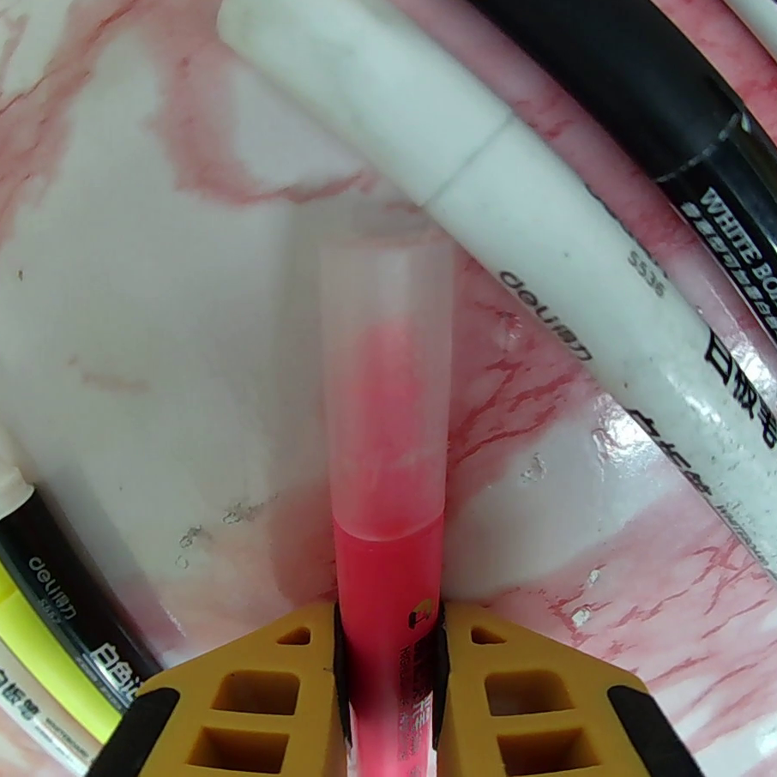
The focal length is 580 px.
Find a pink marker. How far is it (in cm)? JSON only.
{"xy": [384, 287], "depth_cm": 6.4}
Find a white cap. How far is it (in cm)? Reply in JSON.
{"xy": [297, 15], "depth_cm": 5.0}
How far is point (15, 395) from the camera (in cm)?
8.5
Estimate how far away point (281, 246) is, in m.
0.07
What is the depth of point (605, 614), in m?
0.09
